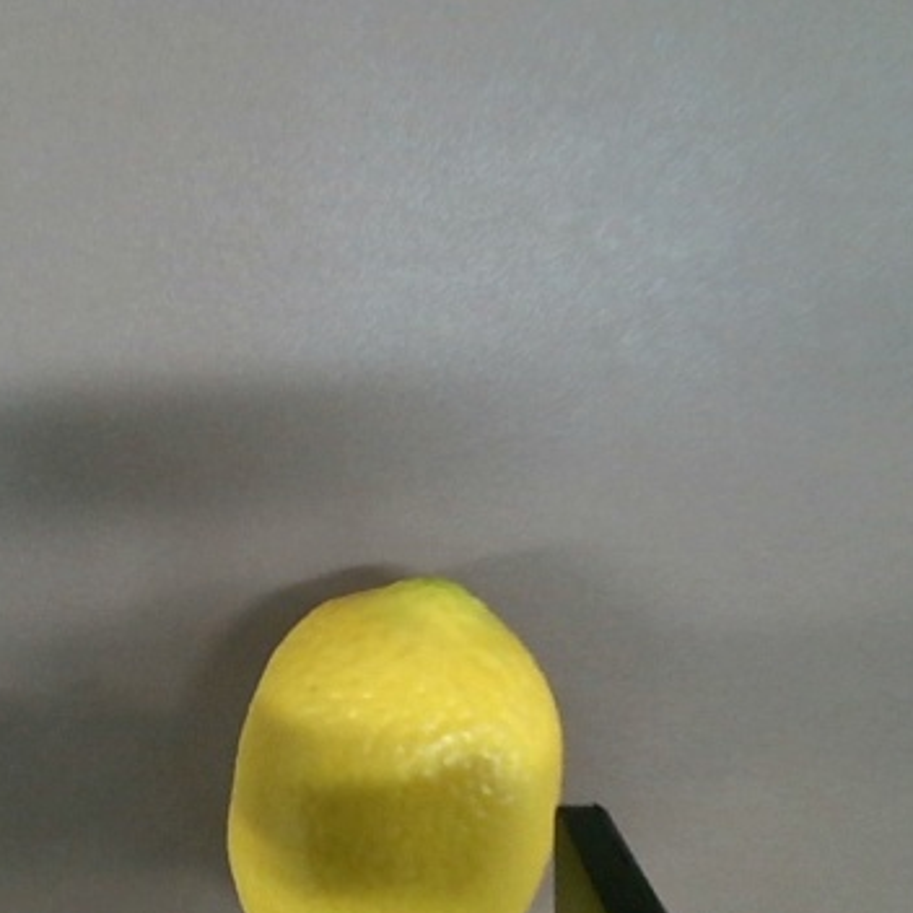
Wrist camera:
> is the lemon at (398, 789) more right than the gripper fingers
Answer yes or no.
Yes
